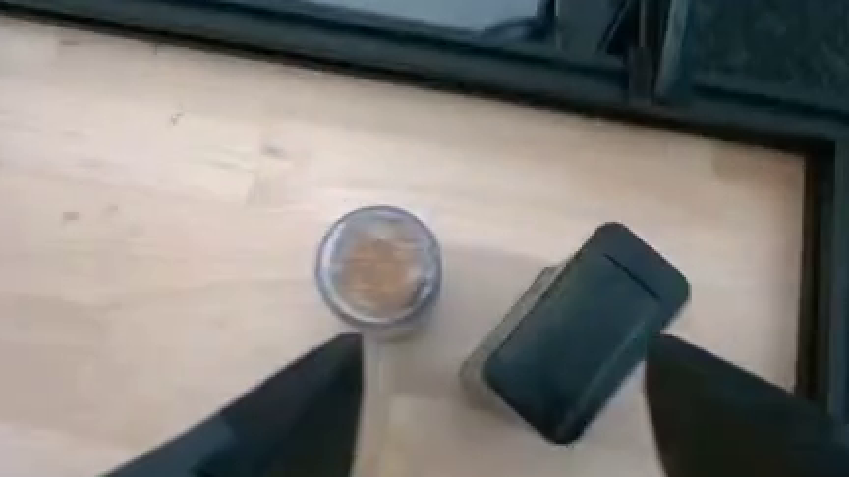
Prompt: Determine whether the round jar @ (380, 264) is wider than 2 centimeters. Answer yes or no.
Response: yes

Prompt: What's the depth to the round jar @ (380, 264)?
Response: Roughly 19.2 centimeters from the viewpoint.

Prompt: Need depth of the black boxy container @ (576, 334) from the camera.
Response: Its depth is about 16.7 centimeters.

